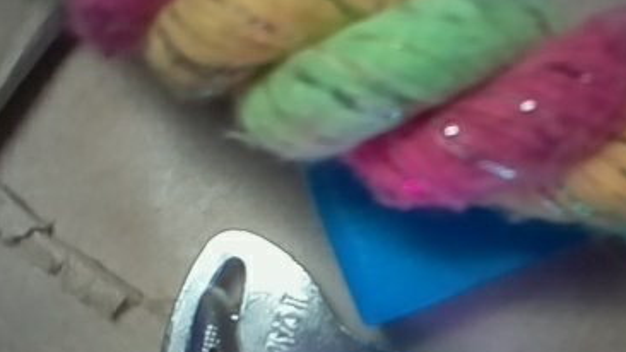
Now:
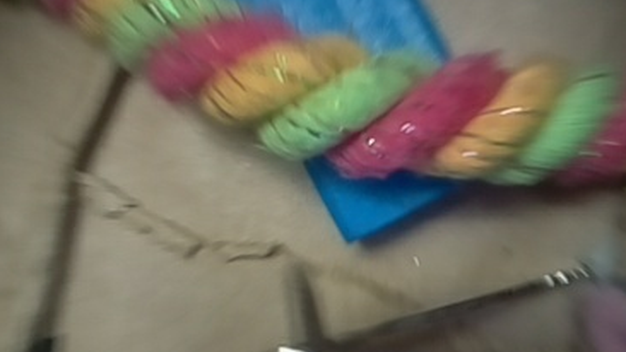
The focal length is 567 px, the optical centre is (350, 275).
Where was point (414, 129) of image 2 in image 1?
[544, 112]
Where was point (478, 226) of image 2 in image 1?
[566, 321]
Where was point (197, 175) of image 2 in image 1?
[146, 196]
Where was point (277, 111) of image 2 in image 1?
[279, 61]
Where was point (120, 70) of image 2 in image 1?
[63, 33]
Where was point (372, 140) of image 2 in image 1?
[454, 129]
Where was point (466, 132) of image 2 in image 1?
out of view
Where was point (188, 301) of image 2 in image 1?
out of view
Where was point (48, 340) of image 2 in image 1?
out of view
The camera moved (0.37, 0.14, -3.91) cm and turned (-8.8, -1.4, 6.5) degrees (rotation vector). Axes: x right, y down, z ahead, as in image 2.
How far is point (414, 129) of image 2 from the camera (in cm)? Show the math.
In image 1: (544, 112)
Lens distortion: small
Corrected for the turn = (544, 112) rotated by (8.8, 1.4, -6.5) degrees = (546, -13)
Shift in y = -13 − 129 = -142 px
Pixels from centre = -13 − 275 = -288 px
Depth = (focal length × move down − pixels from centre × move ahead) ÷ shift = (567 × 0.14 − (-288) × (-3.91)) ÷ (-142) = (79.38 − 1126.08) ÷ (-142) = -1046.7 ÷ (-142) = 7.4 cm
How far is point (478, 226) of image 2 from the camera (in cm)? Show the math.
In image 1: (566, 321)
Lens distortion: small
Corrected for the turn = (566, 321) rotated by (8.8, 1.4, -6.5) degrees = (582, 208)
Shift in x = 582 − 478 = 104 px
Pixels from centre = 582 − 350 = 232 px
Depth = (focal length × move right − pixels from centre × move ahead) ÷ shift = (567 × 0.37 − 232 × (-3.91)) ÷ 104 = (209.79 − (-907.12)) ÷ 104 = 1116.91 ÷ 104 = 10.7 cm
